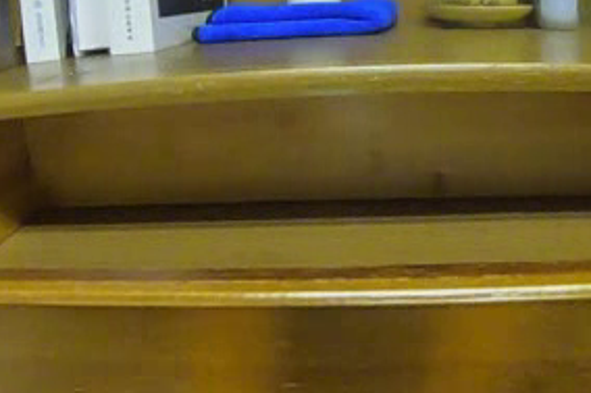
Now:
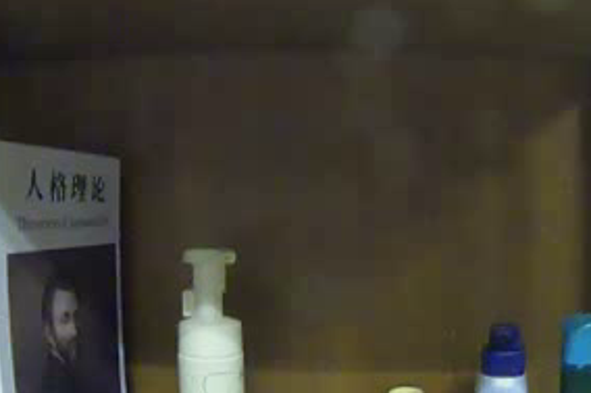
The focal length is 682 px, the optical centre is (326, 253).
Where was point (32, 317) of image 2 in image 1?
out of view
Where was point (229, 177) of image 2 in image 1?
out of view
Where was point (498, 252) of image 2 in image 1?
out of view
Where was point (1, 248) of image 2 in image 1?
out of view
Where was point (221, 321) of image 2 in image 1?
out of view
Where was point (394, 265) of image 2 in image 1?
out of view
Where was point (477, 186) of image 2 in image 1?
out of view
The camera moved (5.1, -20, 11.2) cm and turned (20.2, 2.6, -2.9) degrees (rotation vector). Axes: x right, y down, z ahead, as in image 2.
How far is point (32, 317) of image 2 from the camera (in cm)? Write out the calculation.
In image 1: out of view, so can't triangulate
Depth ≈ 39.2 cm
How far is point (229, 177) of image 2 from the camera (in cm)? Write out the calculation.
In image 1: out of view, so can't triangulate
Depth ≈ 53.3 cm
